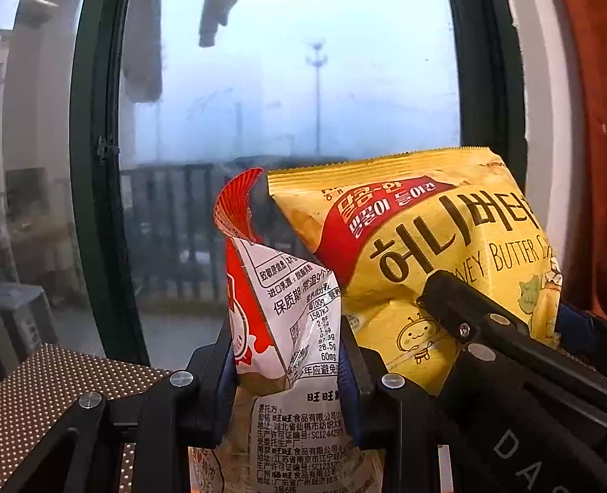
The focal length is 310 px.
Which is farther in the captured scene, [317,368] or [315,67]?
[315,67]

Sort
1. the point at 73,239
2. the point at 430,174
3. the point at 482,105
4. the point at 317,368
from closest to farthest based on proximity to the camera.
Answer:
the point at 317,368
the point at 430,174
the point at 482,105
the point at 73,239

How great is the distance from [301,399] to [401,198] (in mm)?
75

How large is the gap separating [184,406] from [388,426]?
0.051m

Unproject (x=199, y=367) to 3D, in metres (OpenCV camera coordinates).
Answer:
(-0.030, 0.035, 0.081)

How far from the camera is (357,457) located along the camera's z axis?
80 mm

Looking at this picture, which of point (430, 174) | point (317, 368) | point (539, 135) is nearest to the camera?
point (317, 368)

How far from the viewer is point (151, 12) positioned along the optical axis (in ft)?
1.435

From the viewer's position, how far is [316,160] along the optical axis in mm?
536

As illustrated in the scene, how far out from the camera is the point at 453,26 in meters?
0.447

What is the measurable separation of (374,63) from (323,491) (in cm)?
59.0

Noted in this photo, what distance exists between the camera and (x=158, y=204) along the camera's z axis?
1.828ft

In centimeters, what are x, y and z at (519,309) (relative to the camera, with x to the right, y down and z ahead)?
(8.4, 2.5, 9.7)

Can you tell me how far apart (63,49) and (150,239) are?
513 millimetres

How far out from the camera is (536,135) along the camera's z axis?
1.340ft

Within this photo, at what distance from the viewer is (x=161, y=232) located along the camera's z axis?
0.574 meters

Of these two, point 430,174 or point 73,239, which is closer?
point 430,174

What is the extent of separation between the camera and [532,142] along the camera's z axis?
0.424 m

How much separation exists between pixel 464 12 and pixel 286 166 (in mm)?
490

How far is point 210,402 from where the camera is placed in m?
0.069

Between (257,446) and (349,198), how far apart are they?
0.089 m

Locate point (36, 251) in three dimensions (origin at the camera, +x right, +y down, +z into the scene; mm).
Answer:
(-701, 16, 588)
